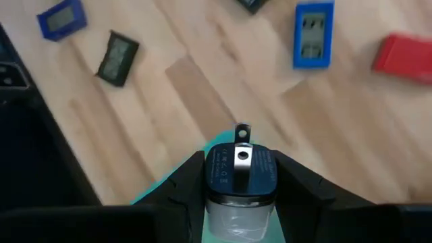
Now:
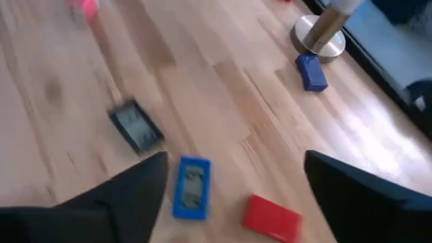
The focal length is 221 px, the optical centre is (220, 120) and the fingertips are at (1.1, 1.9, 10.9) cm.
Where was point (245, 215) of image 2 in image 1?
[377, 58]
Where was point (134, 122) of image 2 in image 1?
out of view
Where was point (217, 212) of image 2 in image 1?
[342, 60]
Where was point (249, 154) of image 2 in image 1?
out of view
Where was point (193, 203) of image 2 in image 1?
[313, 53]
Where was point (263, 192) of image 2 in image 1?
[405, 27]
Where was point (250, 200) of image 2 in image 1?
[385, 41]
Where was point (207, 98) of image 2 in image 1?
out of view
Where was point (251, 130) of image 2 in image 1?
out of view
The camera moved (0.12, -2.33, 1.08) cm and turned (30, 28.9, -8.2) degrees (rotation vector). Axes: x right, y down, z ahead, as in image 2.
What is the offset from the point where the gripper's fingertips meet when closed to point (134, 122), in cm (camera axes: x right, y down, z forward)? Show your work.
Match in image 1: out of view, so can't triangulate
Estimated depth ≈ 24.5 cm
Right of the camera = (x - centre x) · depth / focal length = (134 - 220) · 24.5 / 221 = -9.5 cm
Down from the camera = (y - centre y) · depth / focal length = (122 - 120) · 24.5 / 221 = 0.2 cm
Offset = (right, down, depth) - fingertips = (-9.5, 0.2, 24.5) - (1.1, 1.9, 10.9) = (-10.6, -1.7, 13.6) cm
Between the fingers? no
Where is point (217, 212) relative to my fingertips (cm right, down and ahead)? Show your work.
Match in image 1: (342, 60)
Lens distortion: small, but the shift is too small to rely on once the turn is undone
Estimated depth ≈ 23.7 cm
Right of the camera = (x - centre x) · depth / focal length = (217 - 220) · 23.7 / 221 = -0.3 cm
Down from the camera = (y - centre y) · depth / focal length = (212 - 120) · 23.7 / 221 = 9.9 cm
Offset = (right, down, depth) - fingertips = (-0.3, 9.9, 23.7) - (1.1, 1.9, 10.9) = (-1.4, 8.0, 12.8) cm
Between the fingers? no
